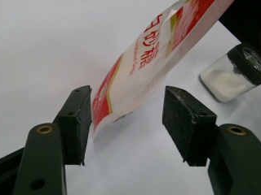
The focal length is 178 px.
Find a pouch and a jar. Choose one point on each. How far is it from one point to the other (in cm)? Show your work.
Pouch: pixel (149, 57), depth: about 14.4 cm
Jar: pixel (236, 73), depth: about 28.9 cm
Offset across the image: about 17.6 cm
Depth offset = 28.9 - 14.4 = 14.5 cm
Total distance = sqrt(offset across the image^2 + depth offset^2) = sqrt(17.6^2 + 14.5^2) = 22.8 cm
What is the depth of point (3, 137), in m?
0.171
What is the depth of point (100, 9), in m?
0.337
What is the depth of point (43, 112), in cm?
19.7
